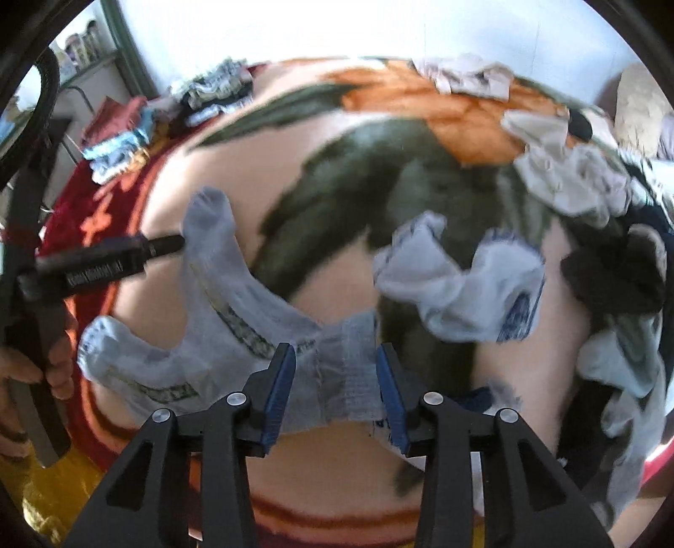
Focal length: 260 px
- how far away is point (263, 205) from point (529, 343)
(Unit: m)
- About 0.230 m.
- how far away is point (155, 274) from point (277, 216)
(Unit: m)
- About 0.130 m.
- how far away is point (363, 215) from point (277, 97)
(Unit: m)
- About 0.301 m.
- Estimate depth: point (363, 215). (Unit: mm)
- About 188 mm.
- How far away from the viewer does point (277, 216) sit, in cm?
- About 19.8 cm.
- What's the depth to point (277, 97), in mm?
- About 325 mm.
